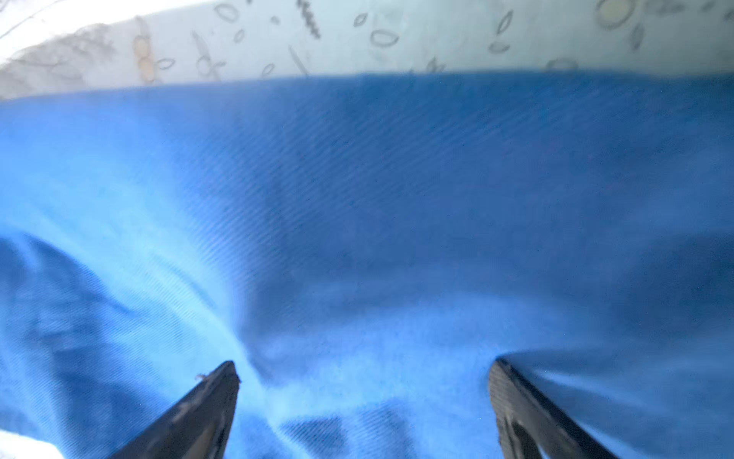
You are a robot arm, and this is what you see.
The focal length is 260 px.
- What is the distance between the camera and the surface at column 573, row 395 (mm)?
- 90 mm.
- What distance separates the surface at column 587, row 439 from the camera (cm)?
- 6.1 cm.
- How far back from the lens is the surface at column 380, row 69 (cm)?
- 8.4 cm.
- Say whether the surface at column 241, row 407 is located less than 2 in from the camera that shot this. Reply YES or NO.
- NO.
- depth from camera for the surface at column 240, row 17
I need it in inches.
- 3.7 in.
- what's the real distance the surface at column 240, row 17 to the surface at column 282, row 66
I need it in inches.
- 0.9 in.
